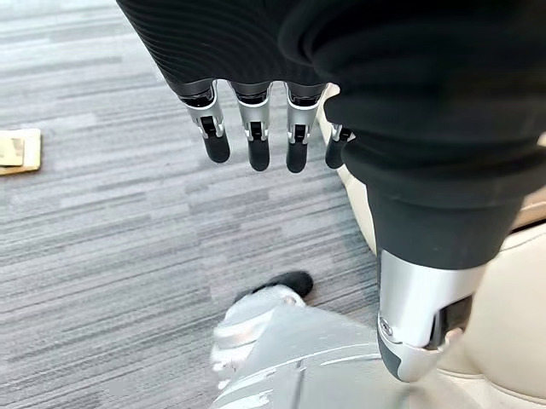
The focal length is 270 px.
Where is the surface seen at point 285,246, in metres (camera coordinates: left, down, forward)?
(-0.016, 0.067, 0.647)

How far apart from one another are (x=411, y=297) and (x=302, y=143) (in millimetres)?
128

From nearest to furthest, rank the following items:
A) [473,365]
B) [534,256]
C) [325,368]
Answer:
[325,368]
[534,256]
[473,365]

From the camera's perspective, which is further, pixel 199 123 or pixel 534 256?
pixel 534 256

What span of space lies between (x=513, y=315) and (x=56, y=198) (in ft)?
2.820

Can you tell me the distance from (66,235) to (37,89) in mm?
422

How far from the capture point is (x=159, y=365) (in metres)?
0.531

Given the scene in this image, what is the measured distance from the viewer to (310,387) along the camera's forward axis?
162mm

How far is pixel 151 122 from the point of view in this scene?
70.4 cm

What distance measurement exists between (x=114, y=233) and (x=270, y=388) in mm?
564

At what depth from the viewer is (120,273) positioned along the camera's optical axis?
0.574m

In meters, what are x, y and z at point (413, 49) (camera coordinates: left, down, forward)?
(-0.021, -0.027, 0.042)

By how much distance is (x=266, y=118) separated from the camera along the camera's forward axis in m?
0.162

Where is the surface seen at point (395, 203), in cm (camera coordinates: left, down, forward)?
(-2.6, -0.4, 6.0)

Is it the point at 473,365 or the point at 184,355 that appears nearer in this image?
the point at 473,365

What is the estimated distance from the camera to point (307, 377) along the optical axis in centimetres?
17.2

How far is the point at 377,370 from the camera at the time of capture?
0.521 feet

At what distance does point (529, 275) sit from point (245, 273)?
0.484m

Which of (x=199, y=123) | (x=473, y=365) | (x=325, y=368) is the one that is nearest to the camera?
(x=199, y=123)

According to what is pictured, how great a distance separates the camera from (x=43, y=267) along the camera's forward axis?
555mm

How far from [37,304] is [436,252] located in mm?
721

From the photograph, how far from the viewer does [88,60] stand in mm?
736

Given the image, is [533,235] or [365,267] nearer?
[533,235]
